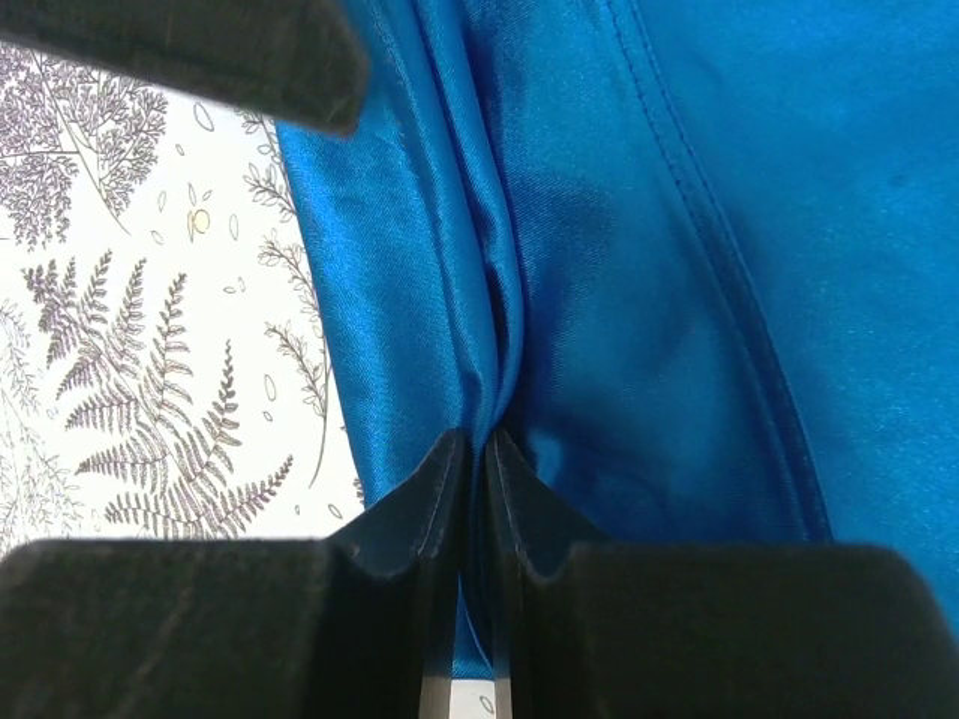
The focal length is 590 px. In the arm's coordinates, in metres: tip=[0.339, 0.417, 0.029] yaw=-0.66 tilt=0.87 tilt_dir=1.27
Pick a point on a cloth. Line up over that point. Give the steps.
Cloth: at (640, 232)
Going straight down, the gripper lands at: (474, 441)
Error right in the picture ≈ 0.040 m
Error up in the picture ≈ 0.050 m
Picture right, in the arm's axes = (cos(yaw), sin(yaw)) = (cos(-0.66), sin(-0.66)) = (0.790, -0.613)
Picture up, in the arm's axes = (-sin(yaw), cos(yaw)) = (0.613, 0.790)
Move = error right * picture right + error up * picture up = 0.040 * (0.790, -0.613) + 0.050 * (0.613, 0.790) = (0.062, 0.015) m
Goal = tip + move = (0.339, 0.417) + (0.062, 0.015) = (0.401, 0.432) m
Length of the move = sqrt(0.062^2 + 0.015^2) = 0.064 m
Already lined up (within 0.02 m)? 0.064 >= 0.02, so no
